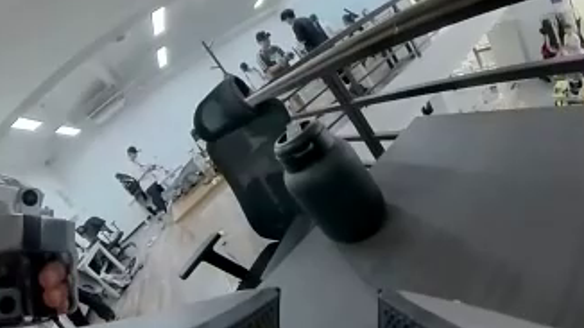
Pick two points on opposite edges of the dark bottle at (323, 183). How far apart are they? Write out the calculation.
Actual span ≈ 12.5 cm
Edge pixels: (298, 203), (358, 158)
Span in pixels = √((358 - 298)² + (203 - 158)²) = 75 px
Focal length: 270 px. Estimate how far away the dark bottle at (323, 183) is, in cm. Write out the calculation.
Distance = focal length · actual span / span in pixels = 270 · 12.5 / 75 = 45.0 cm
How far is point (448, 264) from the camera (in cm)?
34.6
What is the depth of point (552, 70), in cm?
44.0
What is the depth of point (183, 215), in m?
1.492
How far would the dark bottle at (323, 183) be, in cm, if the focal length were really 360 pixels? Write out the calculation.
Distance = focal length · actual span / span in pixels = 360 · 12.5 / 75 = 60.0 cm
